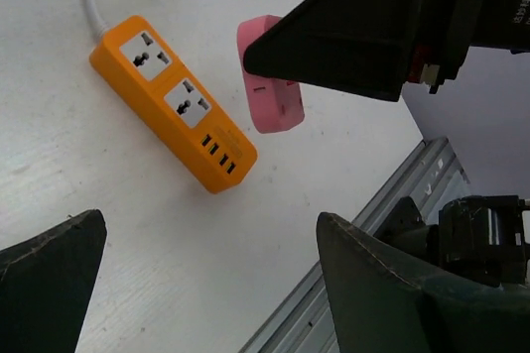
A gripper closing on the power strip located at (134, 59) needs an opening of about 56 mm.
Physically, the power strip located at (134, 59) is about 157 mm in length.
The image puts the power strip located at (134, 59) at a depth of 300 mm.
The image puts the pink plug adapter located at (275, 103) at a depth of 213 mm.
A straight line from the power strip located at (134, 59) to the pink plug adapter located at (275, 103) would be 139 mm long.
